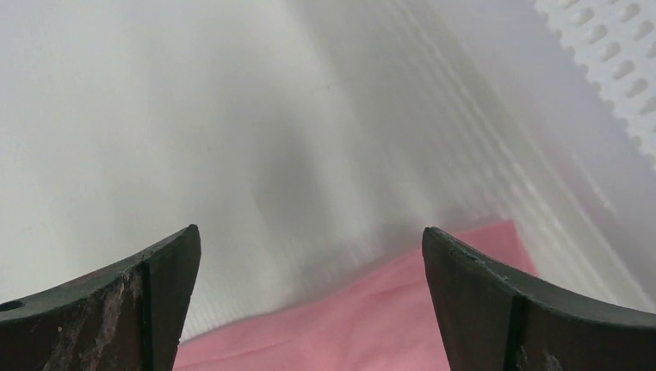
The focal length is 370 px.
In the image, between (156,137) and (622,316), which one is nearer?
(622,316)

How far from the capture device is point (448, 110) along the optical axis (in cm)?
17.3

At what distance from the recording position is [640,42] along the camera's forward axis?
6.56 inches

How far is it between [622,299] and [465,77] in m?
0.120

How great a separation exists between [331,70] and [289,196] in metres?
0.064

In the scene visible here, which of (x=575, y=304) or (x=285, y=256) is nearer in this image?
(x=575, y=304)

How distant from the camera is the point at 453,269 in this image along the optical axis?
0.385 ft

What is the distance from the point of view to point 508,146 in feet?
0.559

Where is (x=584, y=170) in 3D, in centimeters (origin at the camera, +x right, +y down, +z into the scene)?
(11.5, -0.7, 16.7)

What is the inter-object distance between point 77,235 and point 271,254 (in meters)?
0.106

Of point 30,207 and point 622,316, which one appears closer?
point 622,316

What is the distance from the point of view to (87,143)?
0.193 meters

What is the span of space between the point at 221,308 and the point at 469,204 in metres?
0.130

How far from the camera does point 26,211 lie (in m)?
0.196

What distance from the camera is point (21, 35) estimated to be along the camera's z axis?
0.650 feet

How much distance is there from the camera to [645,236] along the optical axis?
0.538 ft

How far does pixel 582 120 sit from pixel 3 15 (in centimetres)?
30.2

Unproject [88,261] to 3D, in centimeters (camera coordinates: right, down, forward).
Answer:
(-12.6, 4.0, 19.1)

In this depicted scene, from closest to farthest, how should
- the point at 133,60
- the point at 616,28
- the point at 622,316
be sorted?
the point at 622,316, the point at 616,28, the point at 133,60

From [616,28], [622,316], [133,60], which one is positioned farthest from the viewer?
[133,60]

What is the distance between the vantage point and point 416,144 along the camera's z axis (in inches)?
6.88

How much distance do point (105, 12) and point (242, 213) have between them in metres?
0.131

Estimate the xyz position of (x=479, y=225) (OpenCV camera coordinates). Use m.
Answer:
(0.069, 0.018, 0.171)
